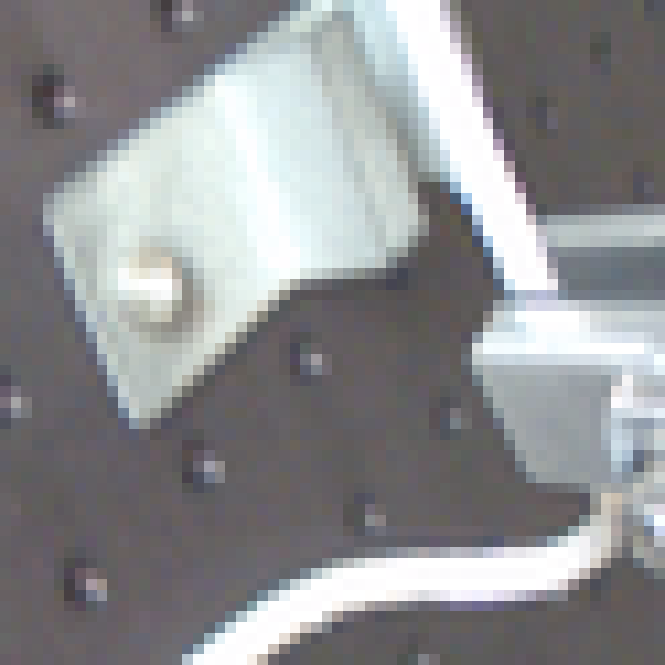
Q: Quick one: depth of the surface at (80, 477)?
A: 0.170 meters
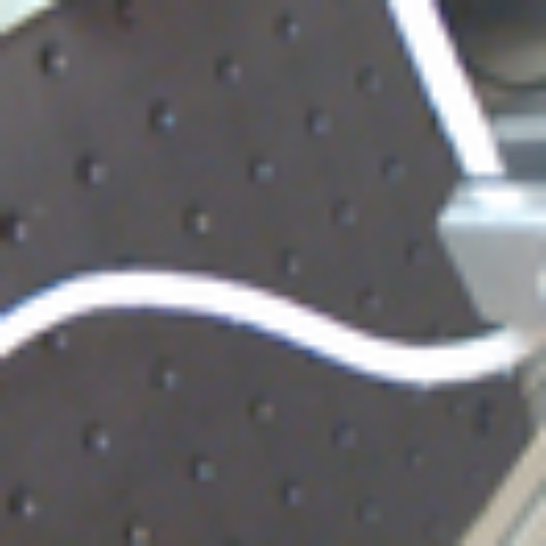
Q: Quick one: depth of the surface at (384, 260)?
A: 0.298 meters
